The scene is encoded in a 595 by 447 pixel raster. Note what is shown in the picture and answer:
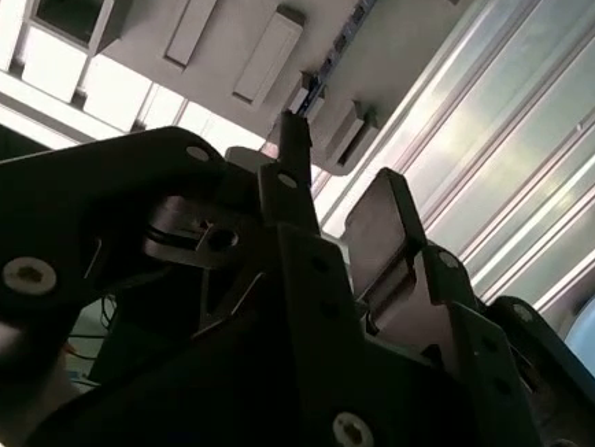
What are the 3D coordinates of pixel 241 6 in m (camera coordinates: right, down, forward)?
(-0.030, -0.119, 0.294)

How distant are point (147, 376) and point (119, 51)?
28.5 centimetres

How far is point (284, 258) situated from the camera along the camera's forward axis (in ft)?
0.287

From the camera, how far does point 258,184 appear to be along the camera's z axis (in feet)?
0.370

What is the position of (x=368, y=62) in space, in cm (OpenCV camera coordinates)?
(4.1, -9.3, 30.9)

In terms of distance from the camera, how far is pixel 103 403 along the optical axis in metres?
0.062

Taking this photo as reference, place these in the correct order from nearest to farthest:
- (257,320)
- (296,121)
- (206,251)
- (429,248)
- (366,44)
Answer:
(257,320), (206,251), (429,248), (296,121), (366,44)

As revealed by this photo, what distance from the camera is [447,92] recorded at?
0.323 metres

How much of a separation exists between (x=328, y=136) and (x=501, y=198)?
0.413ft

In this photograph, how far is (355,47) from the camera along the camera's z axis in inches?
11.99

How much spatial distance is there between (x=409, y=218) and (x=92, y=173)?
8.0cm

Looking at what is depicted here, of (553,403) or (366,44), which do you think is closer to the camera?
(553,403)

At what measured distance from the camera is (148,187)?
3.76 inches

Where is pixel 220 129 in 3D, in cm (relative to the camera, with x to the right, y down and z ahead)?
(-4.9, -6.0, 34.3)

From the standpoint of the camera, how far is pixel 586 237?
37.6cm

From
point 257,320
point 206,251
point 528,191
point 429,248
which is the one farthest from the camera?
point 528,191

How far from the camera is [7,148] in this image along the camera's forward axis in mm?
1255

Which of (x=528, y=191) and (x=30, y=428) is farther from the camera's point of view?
(x=528, y=191)

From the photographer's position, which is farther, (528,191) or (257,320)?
(528,191)

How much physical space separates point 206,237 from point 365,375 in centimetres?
4.5

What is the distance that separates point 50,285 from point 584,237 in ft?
1.263

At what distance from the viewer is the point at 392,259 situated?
0.431ft
